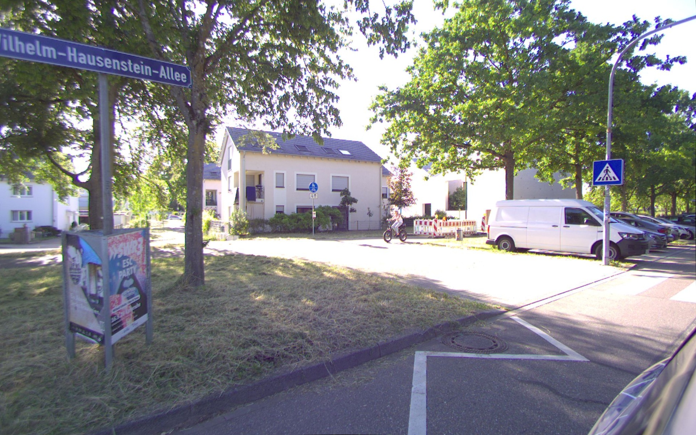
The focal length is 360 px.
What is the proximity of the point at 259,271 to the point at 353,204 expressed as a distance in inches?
1115

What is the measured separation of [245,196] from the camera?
102 feet

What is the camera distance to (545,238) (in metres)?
13.3

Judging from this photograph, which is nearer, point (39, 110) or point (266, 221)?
point (39, 110)

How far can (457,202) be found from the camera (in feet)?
172

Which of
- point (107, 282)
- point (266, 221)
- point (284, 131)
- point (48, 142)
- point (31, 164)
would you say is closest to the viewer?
point (107, 282)

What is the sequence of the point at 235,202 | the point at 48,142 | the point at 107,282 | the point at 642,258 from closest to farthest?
1. the point at 107,282
2. the point at 642,258
3. the point at 48,142
4. the point at 235,202

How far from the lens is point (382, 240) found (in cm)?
1854

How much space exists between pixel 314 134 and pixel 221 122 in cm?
258

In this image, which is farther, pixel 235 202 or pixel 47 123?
pixel 235 202

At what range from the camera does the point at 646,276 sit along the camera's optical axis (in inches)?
348

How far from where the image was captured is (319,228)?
32016 millimetres

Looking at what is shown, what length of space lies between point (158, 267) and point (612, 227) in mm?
13728

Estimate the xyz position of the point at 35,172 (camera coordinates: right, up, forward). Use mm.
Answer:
(-16842, 2172, 19681)

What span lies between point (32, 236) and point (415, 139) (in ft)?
137

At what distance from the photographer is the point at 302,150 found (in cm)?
3380

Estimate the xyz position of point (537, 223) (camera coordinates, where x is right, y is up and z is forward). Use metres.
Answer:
(7.31, -0.36, 13.56)

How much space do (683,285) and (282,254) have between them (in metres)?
10.6

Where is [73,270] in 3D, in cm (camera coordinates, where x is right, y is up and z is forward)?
(-241, -49, 321)

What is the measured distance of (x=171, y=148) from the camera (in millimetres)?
18569

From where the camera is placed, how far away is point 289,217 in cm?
3033

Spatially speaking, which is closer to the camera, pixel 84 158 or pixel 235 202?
pixel 84 158

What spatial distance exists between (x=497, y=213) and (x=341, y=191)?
1966 centimetres
